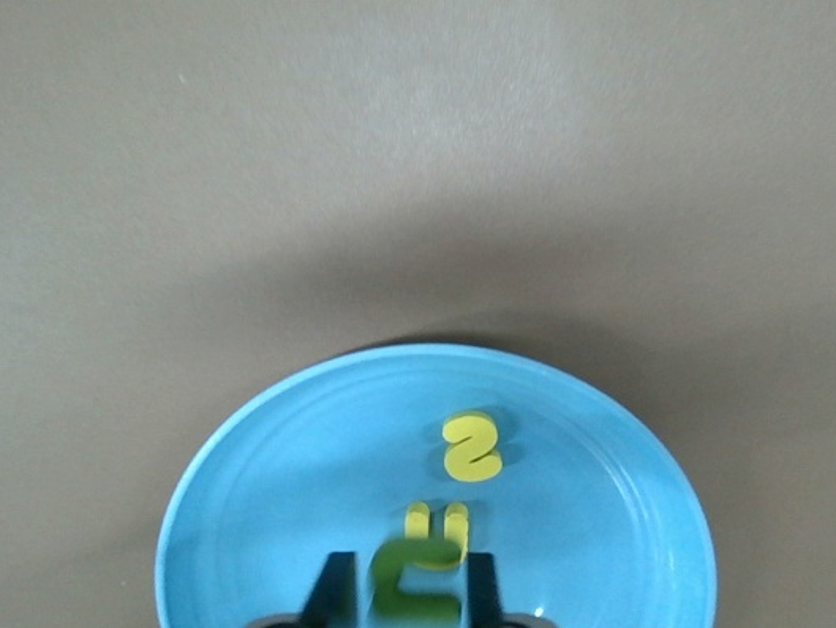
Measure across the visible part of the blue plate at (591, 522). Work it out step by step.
True size: about 18.5 cm
Edges: (160, 536), (708, 536)
Apparent size = 708 - 160 = 548 px
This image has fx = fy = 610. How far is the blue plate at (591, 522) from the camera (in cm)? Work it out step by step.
Distance from the camera = focal length * true size / apparent size = 610 * 18.5 / 548 = 20.6 cm
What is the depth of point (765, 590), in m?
0.241
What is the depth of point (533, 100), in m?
0.192
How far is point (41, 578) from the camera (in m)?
0.240
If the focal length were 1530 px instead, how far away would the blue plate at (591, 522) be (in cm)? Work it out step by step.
Distance from the camera = focal length * true size / apparent size = 1530 * 18.5 / 548 = 51.7 cm
